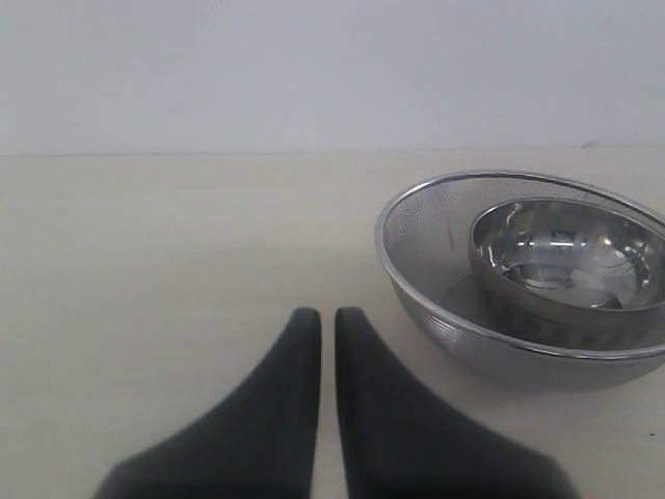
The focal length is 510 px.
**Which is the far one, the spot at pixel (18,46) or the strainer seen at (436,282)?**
spot at pixel (18,46)

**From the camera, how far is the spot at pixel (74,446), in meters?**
0.304

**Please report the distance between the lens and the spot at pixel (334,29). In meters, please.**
0.596

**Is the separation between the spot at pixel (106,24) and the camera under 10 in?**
No

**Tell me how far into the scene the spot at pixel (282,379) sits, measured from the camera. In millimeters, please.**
81

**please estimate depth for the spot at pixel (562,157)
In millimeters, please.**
652

